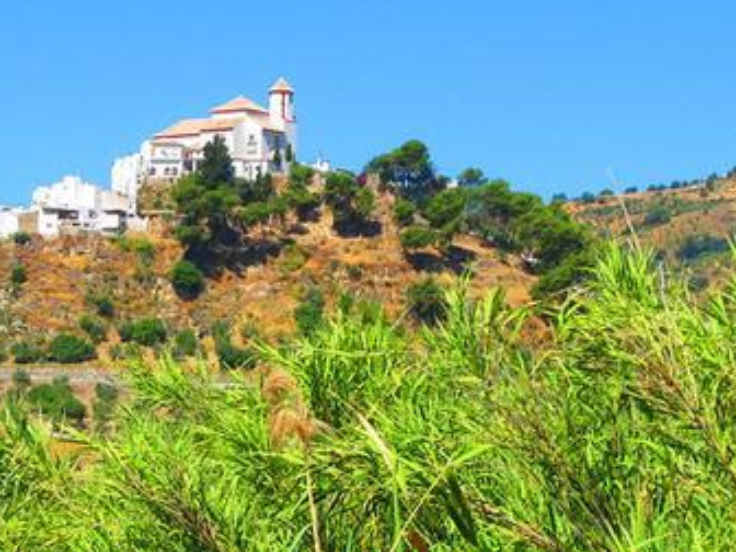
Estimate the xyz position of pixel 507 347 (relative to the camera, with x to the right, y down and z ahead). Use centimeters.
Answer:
(37, 19, 425)

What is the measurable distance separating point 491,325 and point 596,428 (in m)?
0.51

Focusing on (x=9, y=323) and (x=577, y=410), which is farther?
(x=9, y=323)

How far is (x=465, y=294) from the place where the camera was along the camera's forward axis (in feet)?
14.9

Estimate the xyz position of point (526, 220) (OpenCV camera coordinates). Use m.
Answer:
(7.54, -2.64, 76.74)

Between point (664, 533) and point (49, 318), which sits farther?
point (49, 318)

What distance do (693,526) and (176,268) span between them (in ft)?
250

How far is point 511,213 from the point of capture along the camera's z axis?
79.9 metres

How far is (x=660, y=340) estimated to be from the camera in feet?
13.0

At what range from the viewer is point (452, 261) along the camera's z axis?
78005mm

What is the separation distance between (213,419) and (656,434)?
4.52 feet

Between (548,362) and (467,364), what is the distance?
0.22 metres

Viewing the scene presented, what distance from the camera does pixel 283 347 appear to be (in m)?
4.65

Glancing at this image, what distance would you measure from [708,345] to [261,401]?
125cm

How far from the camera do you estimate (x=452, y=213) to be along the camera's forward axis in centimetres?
8046

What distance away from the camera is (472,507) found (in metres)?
3.41

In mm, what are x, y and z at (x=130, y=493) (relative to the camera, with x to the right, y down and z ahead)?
(-557, 511, 3666)

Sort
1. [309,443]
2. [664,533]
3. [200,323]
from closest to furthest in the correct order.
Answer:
[309,443]
[664,533]
[200,323]

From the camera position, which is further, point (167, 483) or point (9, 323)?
point (9, 323)

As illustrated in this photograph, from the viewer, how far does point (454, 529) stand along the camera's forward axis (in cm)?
354

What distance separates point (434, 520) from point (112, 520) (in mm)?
927

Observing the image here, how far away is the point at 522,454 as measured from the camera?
3729mm

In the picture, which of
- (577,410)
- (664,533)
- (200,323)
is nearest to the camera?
(664,533)
